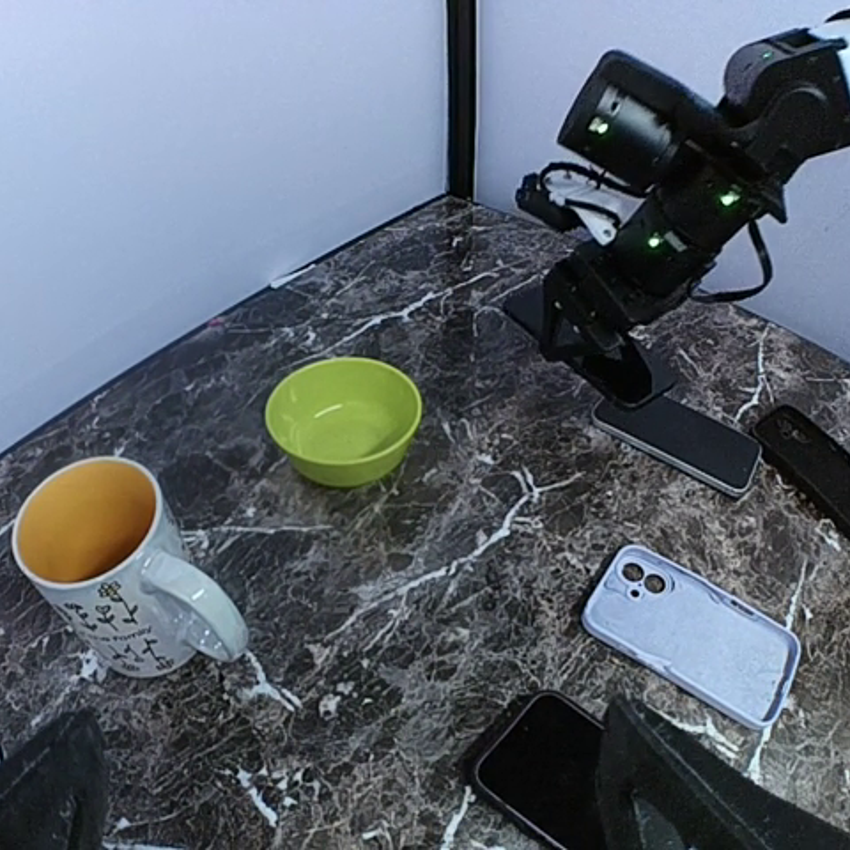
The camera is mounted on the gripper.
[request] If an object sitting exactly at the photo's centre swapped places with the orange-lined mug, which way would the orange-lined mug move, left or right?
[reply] right
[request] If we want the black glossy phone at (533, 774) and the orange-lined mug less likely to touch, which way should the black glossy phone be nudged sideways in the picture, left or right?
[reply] right
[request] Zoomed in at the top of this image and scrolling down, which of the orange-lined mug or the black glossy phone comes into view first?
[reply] the orange-lined mug
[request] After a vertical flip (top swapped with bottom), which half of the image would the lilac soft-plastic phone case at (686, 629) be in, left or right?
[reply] right
